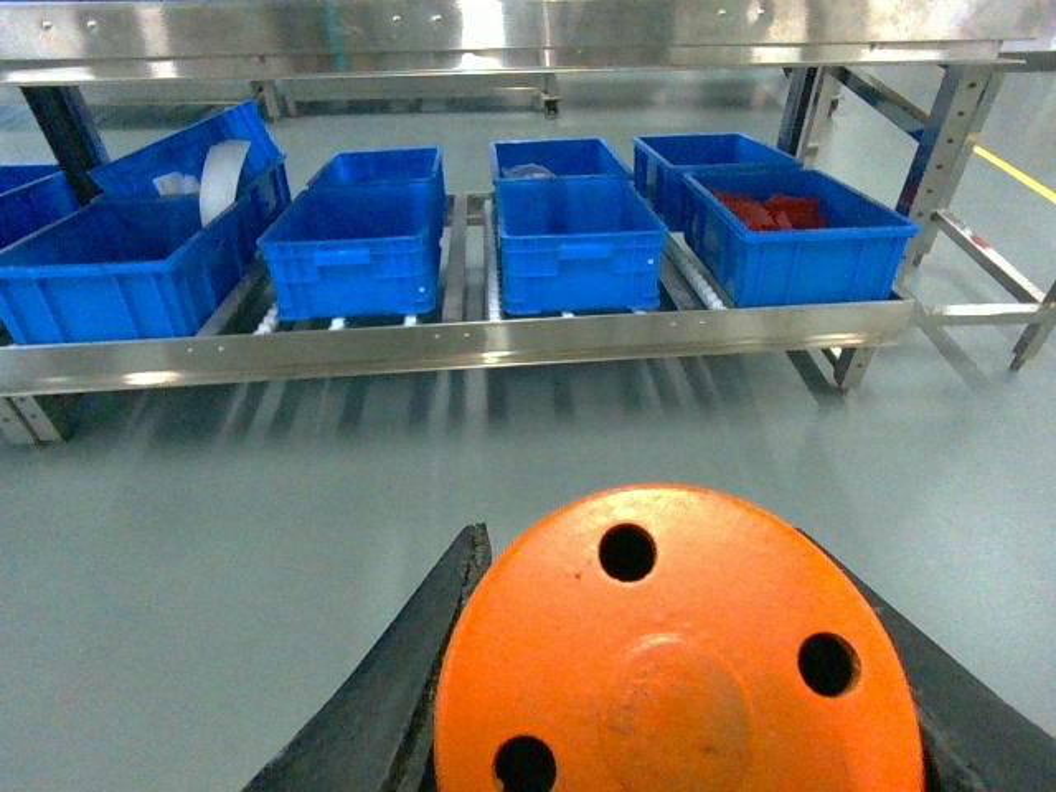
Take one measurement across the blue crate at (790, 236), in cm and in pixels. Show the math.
Actual span: about 50.0 cm
Opposite edges: (689, 242), (918, 229)
Span in pixels = sqrt((918 - 689)^2 + (242 - 229)^2) = 229 px
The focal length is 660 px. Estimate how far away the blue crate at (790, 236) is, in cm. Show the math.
Depth = focal length * actual span / span in pixels = 660 * 50.0 / 229 = 144.1 cm
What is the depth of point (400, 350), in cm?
129.0
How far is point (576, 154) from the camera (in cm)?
202.5
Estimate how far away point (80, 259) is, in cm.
143.6
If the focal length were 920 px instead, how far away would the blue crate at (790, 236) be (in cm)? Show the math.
Depth = focal length * actual span / span in pixels = 920 * 50.0 / 229 = 200.9 cm
